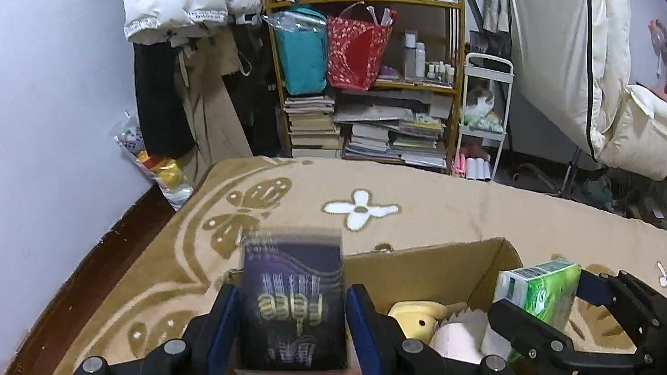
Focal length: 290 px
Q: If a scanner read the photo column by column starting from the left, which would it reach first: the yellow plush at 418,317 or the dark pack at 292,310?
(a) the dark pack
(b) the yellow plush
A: (a) the dark pack
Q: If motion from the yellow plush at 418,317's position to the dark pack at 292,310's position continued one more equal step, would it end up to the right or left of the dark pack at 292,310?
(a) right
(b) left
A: (b) left
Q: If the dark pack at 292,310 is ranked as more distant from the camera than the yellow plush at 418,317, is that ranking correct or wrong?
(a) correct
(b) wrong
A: (b) wrong
